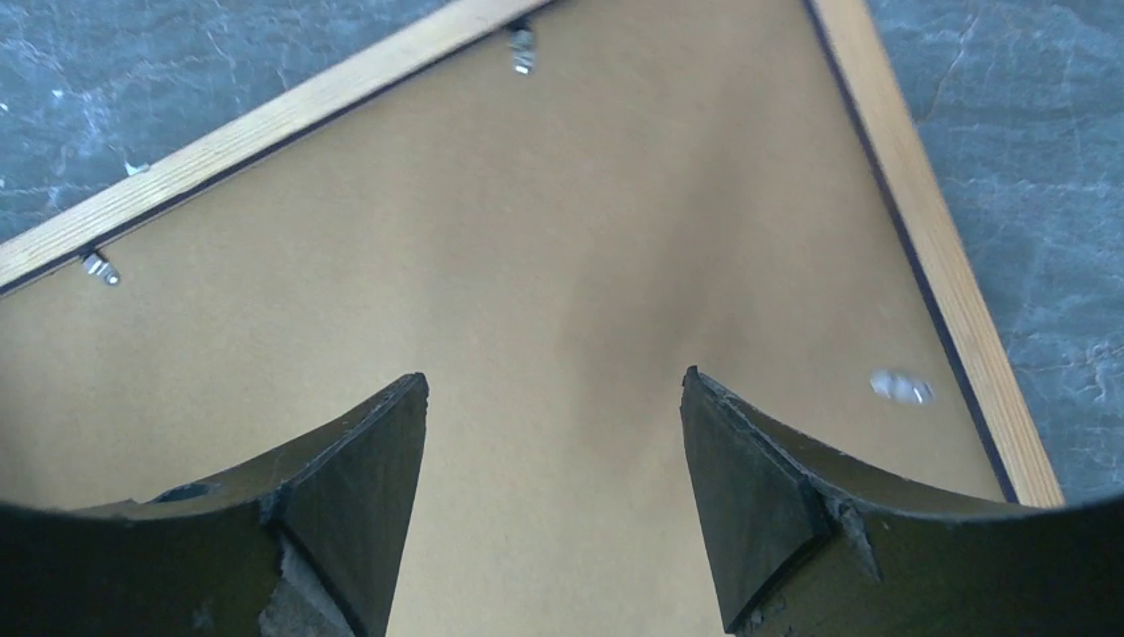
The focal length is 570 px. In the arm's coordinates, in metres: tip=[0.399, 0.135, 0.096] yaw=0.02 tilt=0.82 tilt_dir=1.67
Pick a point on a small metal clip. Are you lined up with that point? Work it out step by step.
Small metal clip: pixel (100, 268)
Where the gripper would land if it went straight down: (572, 345)
Error right in the image ≈ -0.207 m
Error up in the image ≈ 0.031 m
Image right, in the arm's axes = (cos(yaw), sin(yaw)) = (cos(0.02), sin(0.02)) = (1.000, 0.020)
Image up, in the arm's axes = (-sin(yaw), cos(yaw)) = (-0.020, 1.000)
Move = error right · image right + error up · image up = -0.207 · (1.000, 0.020) + 0.031 · (-0.020, 1.000) = (-0.208, 0.027) m
Target = tip + move = (0.399, 0.135) + (-0.208, 0.027) = (0.191, 0.162) m
Length of the move = √((-0.208)² + 0.027²) = 0.210 m
Lined up (within 0.02 m)? 0.210 ≥ 0.02, so no
